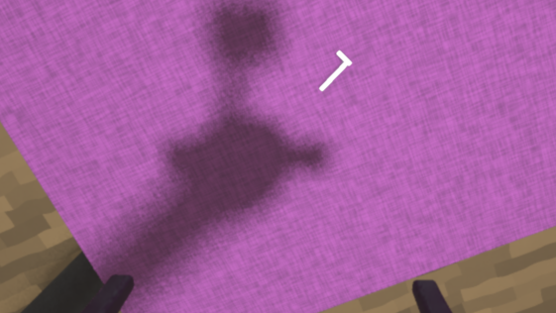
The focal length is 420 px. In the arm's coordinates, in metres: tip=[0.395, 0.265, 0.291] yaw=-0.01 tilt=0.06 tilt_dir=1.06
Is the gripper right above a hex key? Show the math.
Hex key: at (337, 71)
Spot straight below the gripper: (286, 120)
Gap right in the picture ≈ 0.046 m
Gap up in the picture ≈ 0.045 m
Picture right, in the arm's axes = (cos(yaw), sin(yaw)) = (cos(-0.01), sin(-0.01)) = (1.000, -0.010)
Picture up, in the arm's axes = (-sin(yaw), cos(yaw)) = (0.010, 1.000)
Move = gap right × picture right + gap up × picture up = 0.046 × (1.000, -0.010) + 0.045 × (0.010, 1.000) = (0.046, 0.045) m
Target = tip + move = (0.395, 0.265) + (0.046, 0.045) = (0.441, 0.310) m
Distance to move = √(0.046² + 0.045²) = 0.064 m
Lined up (within 0.02 m)? 0.064 ≥ 0.02, so no
